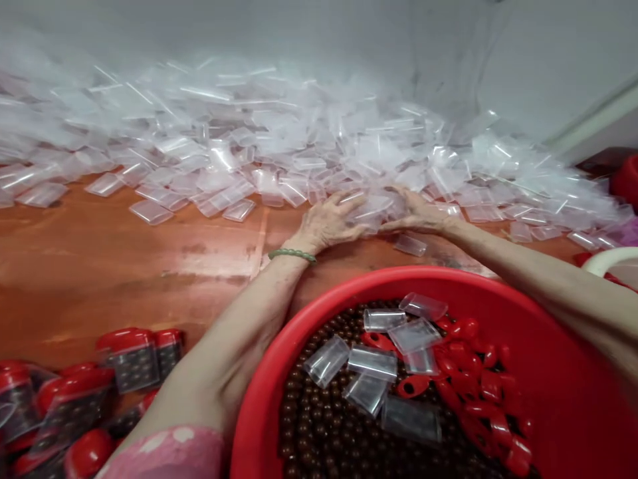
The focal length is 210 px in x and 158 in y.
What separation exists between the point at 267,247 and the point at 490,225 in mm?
452

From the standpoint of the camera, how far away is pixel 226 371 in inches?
7.26

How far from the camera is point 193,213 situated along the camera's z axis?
0.365 m

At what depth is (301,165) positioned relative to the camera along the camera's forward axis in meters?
0.404

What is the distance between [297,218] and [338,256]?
0.116 metres

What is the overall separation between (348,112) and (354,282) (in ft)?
1.406

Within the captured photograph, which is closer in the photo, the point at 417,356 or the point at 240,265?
the point at 417,356

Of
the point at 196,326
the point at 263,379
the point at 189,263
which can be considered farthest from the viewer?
the point at 189,263

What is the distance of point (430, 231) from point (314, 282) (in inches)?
7.67

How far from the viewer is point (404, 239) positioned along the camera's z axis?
1.192 feet

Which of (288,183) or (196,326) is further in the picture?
(288,183)

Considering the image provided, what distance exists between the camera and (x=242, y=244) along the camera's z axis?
1.137ft

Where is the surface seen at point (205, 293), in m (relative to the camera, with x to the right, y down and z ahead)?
(-0.155, 0.098, 0.299)

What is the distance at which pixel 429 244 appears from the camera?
38.9 centimetres

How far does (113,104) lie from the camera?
376 mm

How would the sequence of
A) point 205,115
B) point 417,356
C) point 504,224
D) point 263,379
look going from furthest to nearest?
point 504,224 → point 205,115 → point 417,356 → point 263,379

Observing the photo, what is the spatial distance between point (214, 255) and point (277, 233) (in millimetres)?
104

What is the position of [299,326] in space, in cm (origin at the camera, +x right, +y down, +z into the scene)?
(-1.6, 9.7, 17.9)

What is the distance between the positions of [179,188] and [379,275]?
1.207ft

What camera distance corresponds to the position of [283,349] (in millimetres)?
170

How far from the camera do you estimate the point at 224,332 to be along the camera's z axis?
206 mm

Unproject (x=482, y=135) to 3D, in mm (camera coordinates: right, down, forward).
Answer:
(352, -297, 451)
